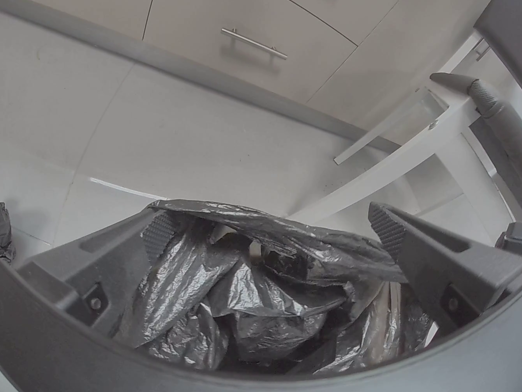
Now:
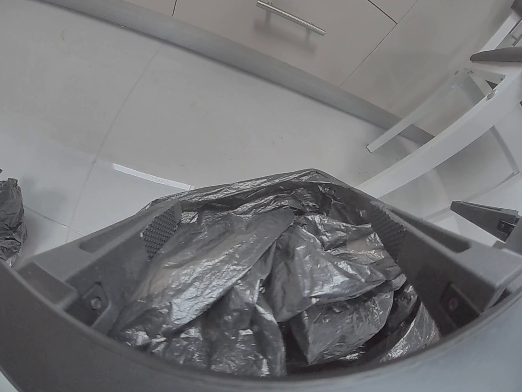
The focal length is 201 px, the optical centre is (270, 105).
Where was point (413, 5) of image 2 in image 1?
[373, 28]
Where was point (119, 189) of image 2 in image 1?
[96, 207]
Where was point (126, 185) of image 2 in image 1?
[102, 204]
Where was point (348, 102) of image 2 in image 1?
[315, 117]
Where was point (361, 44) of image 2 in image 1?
[323, 65]
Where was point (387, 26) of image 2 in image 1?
[348, 48]
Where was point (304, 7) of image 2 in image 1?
[267, 33]
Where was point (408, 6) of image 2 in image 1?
[368, 29]
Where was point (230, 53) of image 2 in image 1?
[200, 73]
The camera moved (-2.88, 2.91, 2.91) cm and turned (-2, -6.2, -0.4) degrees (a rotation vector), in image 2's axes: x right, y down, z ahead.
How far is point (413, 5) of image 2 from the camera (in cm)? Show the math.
In image 1: (373, 28)
Lens distortion: too large to triangulate
Depth ≈ 36.3 cm
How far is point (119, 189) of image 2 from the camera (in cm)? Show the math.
In image 1: (96, 207)
Lens distortion: too large to triangulate
Depth ≈ 24.6 cm
